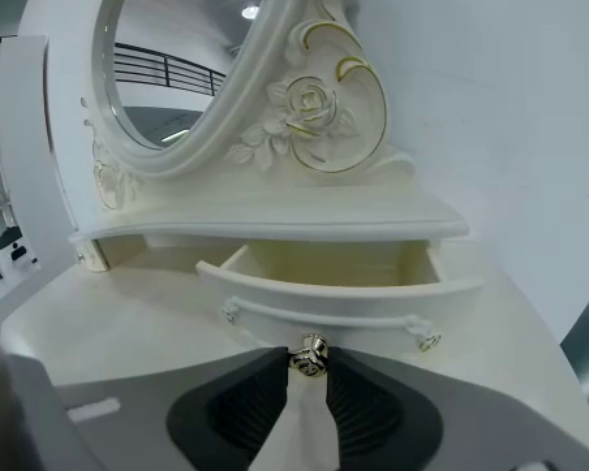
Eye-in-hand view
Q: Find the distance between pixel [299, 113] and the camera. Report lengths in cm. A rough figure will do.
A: 21
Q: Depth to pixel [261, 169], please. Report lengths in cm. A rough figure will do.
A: 27
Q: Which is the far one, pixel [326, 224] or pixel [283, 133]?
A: pixel [283, 133]
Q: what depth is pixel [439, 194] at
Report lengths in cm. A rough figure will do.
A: 21
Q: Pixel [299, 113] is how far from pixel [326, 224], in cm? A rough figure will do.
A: 16
